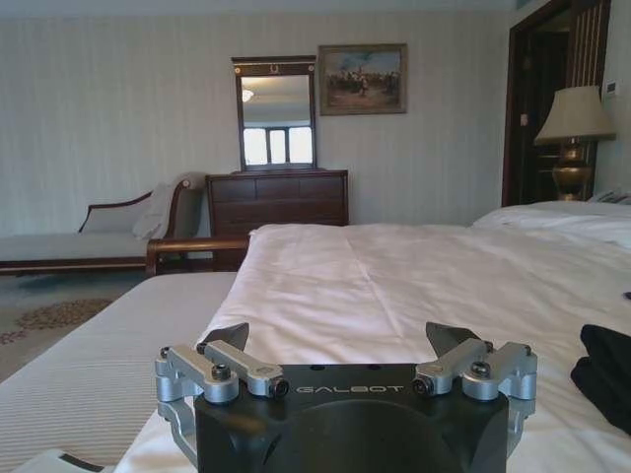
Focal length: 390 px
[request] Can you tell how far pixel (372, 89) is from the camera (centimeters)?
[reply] 353 centimeters.
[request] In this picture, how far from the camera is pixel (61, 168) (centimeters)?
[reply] 349 centimeters.
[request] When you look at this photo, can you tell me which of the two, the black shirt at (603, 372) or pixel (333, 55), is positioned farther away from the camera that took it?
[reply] Pixel (333, 55).
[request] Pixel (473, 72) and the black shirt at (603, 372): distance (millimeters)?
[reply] 3779 millimeters.
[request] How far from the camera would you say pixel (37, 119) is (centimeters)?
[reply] 341 centimeters.
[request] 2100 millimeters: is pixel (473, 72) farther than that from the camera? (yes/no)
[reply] Yes.
